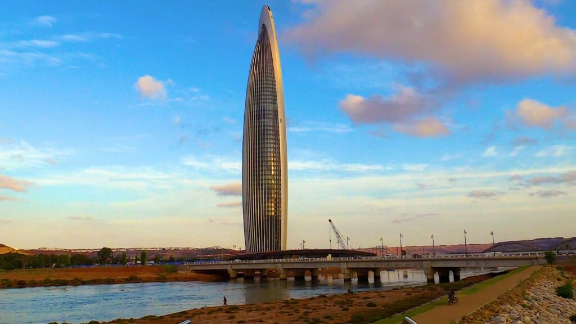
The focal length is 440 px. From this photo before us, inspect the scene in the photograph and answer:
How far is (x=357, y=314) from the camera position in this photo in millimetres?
40688

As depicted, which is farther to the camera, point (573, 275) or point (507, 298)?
point (573, 275)

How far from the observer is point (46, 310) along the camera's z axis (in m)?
66.1

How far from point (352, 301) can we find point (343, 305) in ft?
17.8

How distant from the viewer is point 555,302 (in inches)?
1736

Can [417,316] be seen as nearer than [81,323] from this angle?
Yes

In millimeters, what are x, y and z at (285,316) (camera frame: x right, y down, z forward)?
(-254, 15470, 44031)

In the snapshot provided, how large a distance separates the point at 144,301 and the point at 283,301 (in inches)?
1167

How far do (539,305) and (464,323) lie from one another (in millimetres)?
17915

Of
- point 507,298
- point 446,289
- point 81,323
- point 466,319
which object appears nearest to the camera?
point 466,319

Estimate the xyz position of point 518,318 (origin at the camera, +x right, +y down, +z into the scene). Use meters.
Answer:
(17.84, 12.13, 34.03)

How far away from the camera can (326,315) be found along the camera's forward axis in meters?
42.4

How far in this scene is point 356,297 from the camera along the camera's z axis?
6159 centimetres

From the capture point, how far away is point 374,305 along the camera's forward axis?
1955 inches

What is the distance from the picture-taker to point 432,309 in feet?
120

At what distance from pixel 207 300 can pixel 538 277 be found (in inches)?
2050

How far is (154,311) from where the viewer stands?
198 feet

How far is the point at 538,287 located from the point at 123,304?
61967mm

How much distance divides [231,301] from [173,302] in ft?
33.6

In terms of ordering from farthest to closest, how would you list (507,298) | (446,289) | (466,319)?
(446,289) > (507,298) > (466,319)

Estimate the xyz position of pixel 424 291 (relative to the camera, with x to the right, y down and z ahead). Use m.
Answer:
(20.88, 19.68, 67.00)

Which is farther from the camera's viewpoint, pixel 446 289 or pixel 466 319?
pixel 446 289

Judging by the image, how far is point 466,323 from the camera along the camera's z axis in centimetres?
2895
